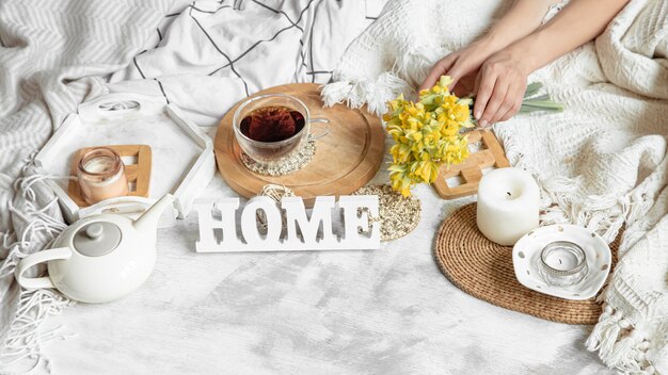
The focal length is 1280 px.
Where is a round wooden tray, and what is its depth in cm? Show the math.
Location: (330, 158)
Edges: (217, 162), (383, 143)
Apparent span = √((383 − 217)² + (162 − 143)²) = 167 px
Real span ≈ 23.6 cm
Depth = focal length × real span / apparent span = 1280 × 23.6 / 167 = 180.9 cm
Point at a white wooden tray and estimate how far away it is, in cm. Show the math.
Location: (133, 129)
Edges: (44, 146), (212, 155)
Apparent span = √((212 − 44)² + (155 − 146)²) = 168 px
Real span ≈ 24.1 cm
Depth = focal length × real span / apparent span = 1280 × 24.1 / 168 = 183.6 cm
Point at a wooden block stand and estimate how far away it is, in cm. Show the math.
Location: (130, 170)
Edges: (69, 182), (149, 164)
Apparent span = √((149 − 69)² + (182 − 164)²) = 82 px
Real span ≈ 11.4 cm
Depth = focal length × real span / apparent span = 1280 × 11.4 / 82 = 178.0 cm
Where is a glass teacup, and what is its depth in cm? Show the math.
Location: (271, 143)
Edges: (235, 132), (328, 124)
Apparent span = √((328 − 235)² + (132 − 124)²) = 93 px
Real span ≈ 12.9 cm
Depth = focal length × real span / apparent span = 1280 × 12.9 / 93 = 177.5 cm
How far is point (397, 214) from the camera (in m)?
1.74
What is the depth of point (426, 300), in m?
1.66
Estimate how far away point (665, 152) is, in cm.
173.3
